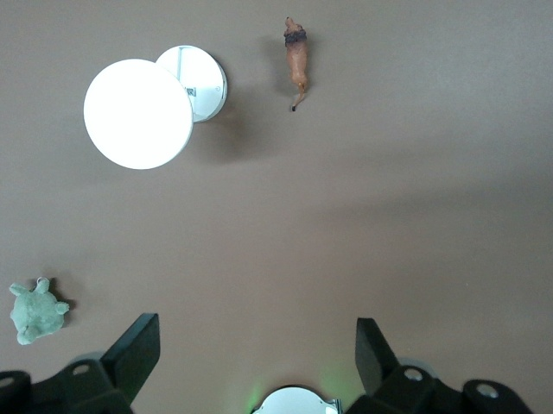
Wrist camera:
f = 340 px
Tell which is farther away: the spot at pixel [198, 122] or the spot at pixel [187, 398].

spot at pixel [187, 398]

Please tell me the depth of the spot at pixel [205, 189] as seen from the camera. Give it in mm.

607

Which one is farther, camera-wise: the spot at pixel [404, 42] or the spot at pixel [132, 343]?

spot at pixel [404, 42]

